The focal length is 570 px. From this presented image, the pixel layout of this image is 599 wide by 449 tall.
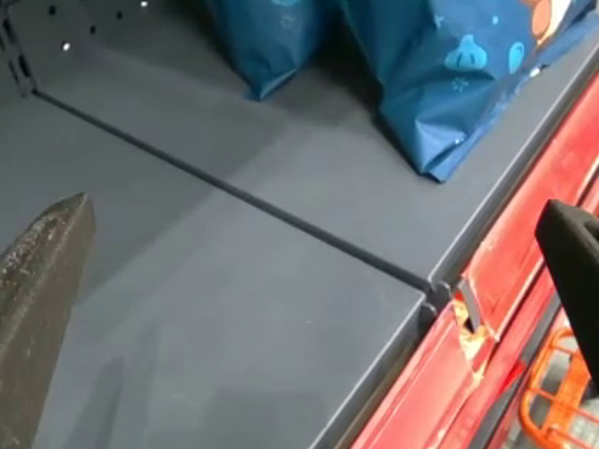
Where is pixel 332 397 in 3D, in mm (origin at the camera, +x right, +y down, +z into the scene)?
(14, 74, 241)

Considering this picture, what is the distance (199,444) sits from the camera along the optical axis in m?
0.227

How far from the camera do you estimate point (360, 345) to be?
0.258 meters

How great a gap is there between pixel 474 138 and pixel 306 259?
12.6 centimetres

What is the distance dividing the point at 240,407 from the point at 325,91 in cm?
22.3

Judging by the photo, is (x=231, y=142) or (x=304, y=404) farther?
(x=231, y=142)

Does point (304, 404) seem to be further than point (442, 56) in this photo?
No

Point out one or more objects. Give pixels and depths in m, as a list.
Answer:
- blue chip bags (446, 13): 0.310 m

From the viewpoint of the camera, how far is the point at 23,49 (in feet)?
1.311

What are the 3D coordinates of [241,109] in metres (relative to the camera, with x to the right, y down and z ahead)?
(-0.037, -0.073, 0.370)

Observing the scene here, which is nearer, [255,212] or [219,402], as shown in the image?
[219,402]

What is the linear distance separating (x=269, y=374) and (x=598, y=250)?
6.54 inches

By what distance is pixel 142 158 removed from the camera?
13.41 inches

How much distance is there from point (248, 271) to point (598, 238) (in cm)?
19.0

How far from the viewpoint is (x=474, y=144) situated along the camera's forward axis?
0.338m

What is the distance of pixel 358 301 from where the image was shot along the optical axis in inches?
10.73

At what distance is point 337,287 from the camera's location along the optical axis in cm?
27.8

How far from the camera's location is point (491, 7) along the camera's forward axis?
32.2 centimetres
